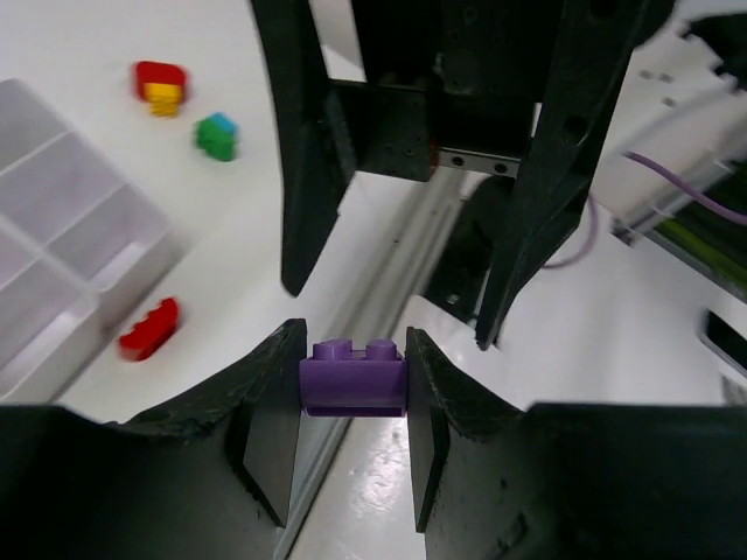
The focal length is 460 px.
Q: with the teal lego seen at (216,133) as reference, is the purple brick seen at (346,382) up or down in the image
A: Down
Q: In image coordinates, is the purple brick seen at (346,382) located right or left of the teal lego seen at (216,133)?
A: Right
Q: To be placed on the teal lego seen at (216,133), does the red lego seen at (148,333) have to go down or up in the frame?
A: Up
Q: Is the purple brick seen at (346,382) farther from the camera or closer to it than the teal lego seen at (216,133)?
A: Closer
